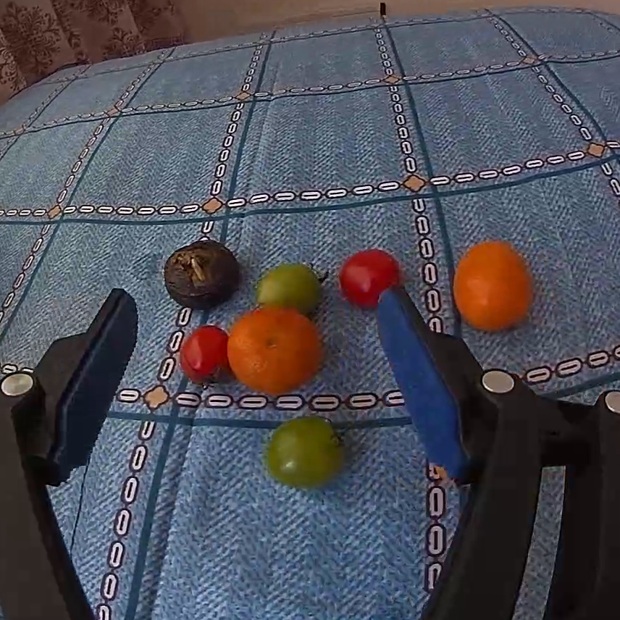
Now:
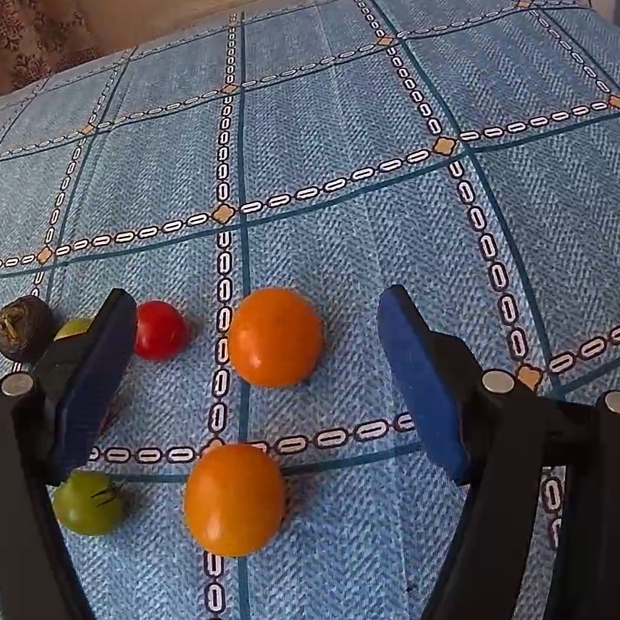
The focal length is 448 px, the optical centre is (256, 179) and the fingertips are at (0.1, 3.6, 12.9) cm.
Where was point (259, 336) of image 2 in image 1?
[481, 285]
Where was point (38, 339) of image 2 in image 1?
[228, 285]
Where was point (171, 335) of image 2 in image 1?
[392, 281]
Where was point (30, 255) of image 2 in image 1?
[192, 204]
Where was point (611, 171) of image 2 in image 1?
out of view
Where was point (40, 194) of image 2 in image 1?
[197, 149]
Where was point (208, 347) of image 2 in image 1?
[418, 297]
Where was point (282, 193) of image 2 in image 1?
[466, 171]
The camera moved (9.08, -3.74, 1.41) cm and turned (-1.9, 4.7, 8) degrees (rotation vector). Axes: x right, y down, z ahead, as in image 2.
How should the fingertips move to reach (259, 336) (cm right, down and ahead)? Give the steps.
Match in image 1: (481, 285)
Lens distortion: too large to triangulate
Estimated depth ≈ 16.2 cm
Right of the camera ≈ 0.1 cm
Down from the camera ≈ 5.9 cm
Offset = (right, down, depth) − fingertips = (0.1, 5.9, 16.2) − (0.1, 3.6, 12.9) = (0.0, 2.3, 3.3) cm
Is that point where the fingertips would close? no
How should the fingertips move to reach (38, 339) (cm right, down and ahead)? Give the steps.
Match in image 1: (228, 285)
Lens distortion: too large to triangulate
Estimated depth ≈ 20.8 cm
Right of the camera ≈ -11.7 cm
Down from the camera ≈ 8.6 cm
Offset = (right, down, depth) − fingertips = (-11.7, 8.6, 20.8) − (0.1, 3.6, 12.9) = (-11.8, 5.0, 7.9) cm
Is that point where the fingertips would close? no
